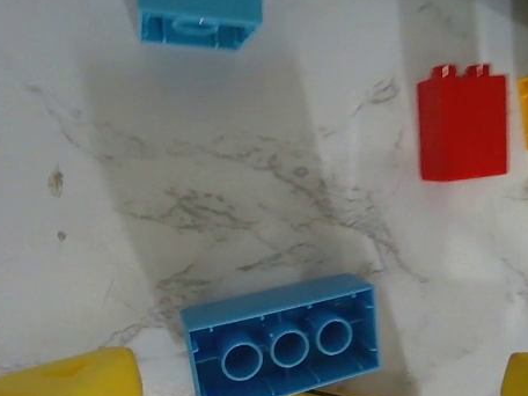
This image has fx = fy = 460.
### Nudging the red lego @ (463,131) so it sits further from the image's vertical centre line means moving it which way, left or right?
Right

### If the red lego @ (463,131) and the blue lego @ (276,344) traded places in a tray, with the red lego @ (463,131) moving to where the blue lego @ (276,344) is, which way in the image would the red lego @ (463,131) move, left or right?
Left

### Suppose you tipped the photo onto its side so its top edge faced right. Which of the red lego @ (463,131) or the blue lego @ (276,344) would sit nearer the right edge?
The red lego

